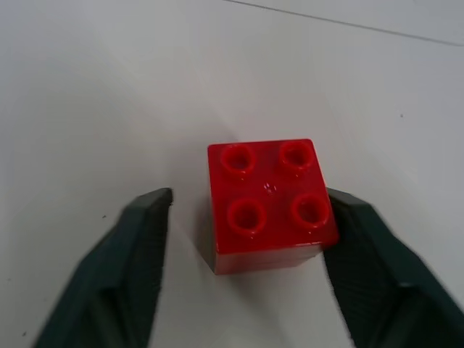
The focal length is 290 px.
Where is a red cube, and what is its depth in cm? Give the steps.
Position in the image: (272, 215)
Edge pixels: (213, 209), (329, 202)
Size in pixels = √((329 - 213)² + (209 - 202)²) = 116 px
Physical size ≈ 3.2 cm
Depth = focal length × physical size / size in pixels = 290 × 3.2 / 116 = 8.0 cm
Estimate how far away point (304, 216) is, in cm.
7.9
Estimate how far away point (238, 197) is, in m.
0.08
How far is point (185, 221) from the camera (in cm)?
10.5
